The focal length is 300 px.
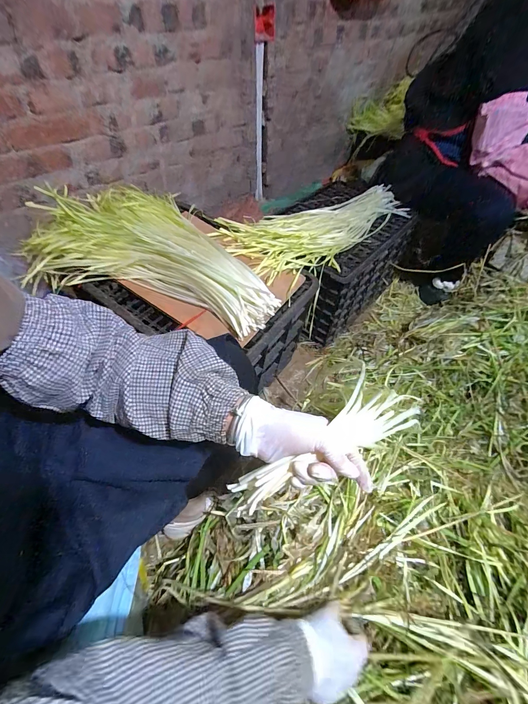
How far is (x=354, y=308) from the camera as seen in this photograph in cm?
97.2

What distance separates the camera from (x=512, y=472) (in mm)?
694

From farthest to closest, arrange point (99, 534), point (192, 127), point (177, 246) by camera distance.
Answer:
point (192, 127) > point (177, 246) > point (99, 534)

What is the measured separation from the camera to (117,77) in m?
0.795

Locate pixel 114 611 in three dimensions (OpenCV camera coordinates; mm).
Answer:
(-188, 327, 374)

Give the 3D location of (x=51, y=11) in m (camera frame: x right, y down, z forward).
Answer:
(-0.460, -0.740, 0.643)

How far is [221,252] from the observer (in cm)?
62.7

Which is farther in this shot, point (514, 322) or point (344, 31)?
point (344, 31)

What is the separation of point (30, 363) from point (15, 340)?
0.087 ft

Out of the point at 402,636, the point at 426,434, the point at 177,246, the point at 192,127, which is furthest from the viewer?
the point at 192,127

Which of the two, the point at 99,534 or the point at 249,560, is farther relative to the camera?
the point at 249,560

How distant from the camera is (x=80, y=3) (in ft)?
2.131

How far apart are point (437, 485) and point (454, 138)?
104.4 centimetres

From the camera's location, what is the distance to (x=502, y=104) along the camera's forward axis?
792 millimetres

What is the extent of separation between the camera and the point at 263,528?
0.497 metres

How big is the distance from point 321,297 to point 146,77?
0.802 m

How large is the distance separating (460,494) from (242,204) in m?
1.352

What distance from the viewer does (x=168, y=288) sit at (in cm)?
62.8

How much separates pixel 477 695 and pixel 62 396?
622mm

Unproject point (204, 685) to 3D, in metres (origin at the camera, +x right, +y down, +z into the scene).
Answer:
(-0.055, 0.310, 0.275)

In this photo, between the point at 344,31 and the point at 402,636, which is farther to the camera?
the point at 344,31

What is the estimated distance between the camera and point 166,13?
30.46 inches

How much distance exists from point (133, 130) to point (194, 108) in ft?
0.765
